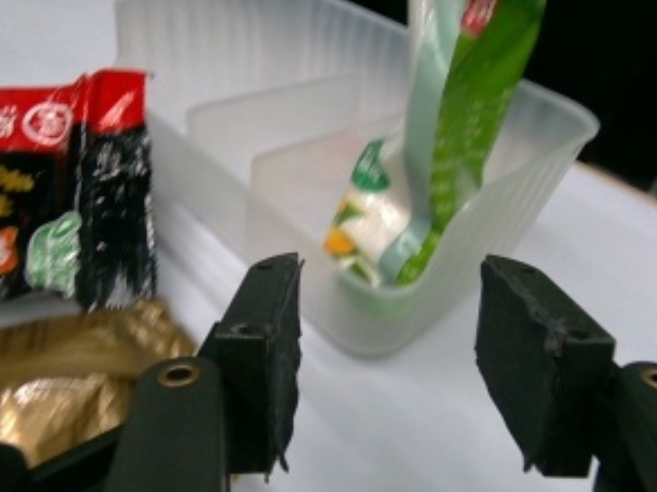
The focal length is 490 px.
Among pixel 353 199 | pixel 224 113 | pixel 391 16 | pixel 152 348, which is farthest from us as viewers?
pixel 391 16

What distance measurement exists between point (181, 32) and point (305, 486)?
0.261 metres

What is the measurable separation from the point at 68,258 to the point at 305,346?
0.102 m

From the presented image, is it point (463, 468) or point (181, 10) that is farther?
point (181, 10)

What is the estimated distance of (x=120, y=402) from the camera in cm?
14.7

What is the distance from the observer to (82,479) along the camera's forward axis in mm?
62

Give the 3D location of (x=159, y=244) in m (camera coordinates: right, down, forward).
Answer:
(-0.086, 0.000, 0.253)

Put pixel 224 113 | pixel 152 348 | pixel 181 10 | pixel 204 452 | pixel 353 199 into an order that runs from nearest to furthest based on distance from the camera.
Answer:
pixel 204 452, pixel 152 348, pixel 353 199, pixel 224 113, pixel 181 10

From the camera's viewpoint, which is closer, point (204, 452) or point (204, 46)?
point (204, 452)

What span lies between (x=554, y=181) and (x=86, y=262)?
209mm

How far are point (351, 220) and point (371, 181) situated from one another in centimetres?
1.8

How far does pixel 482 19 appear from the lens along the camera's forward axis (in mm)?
154

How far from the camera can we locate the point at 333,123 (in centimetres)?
31.5

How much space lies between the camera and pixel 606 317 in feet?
0.861

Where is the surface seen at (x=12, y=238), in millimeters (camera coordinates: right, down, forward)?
(-125, -3, 196)

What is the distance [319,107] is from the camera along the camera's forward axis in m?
0.298

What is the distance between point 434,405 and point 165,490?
0.171 metres

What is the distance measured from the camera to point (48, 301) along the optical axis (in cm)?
21.5

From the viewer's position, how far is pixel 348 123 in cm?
32.6

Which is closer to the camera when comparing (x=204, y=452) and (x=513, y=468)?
(x=204, y=452)

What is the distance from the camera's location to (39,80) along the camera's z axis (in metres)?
0.369

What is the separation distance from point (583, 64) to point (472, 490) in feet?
4.928

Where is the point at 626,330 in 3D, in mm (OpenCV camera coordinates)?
(160, 45, 256)
